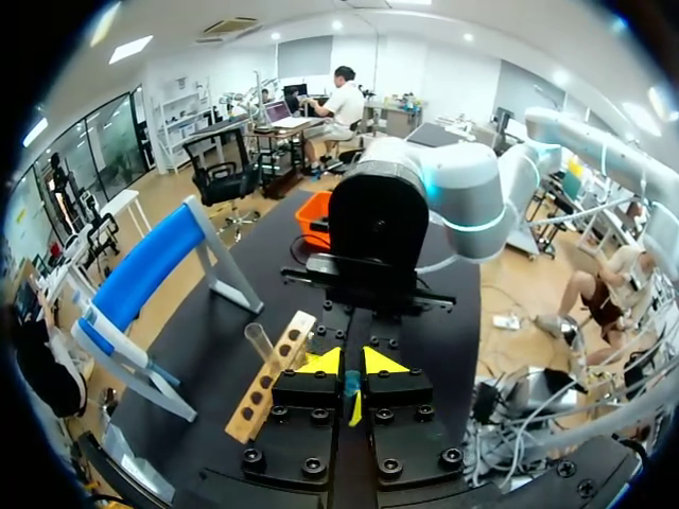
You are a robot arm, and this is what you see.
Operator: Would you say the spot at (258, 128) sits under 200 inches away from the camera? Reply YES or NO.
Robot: YES
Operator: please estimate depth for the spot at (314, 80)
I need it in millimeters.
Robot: 4100 millimeters
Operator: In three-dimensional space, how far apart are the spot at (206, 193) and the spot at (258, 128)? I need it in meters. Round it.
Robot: 0.87 meters
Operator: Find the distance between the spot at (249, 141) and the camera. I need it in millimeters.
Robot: 2722 millimeters
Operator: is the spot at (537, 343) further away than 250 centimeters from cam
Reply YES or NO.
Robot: NO
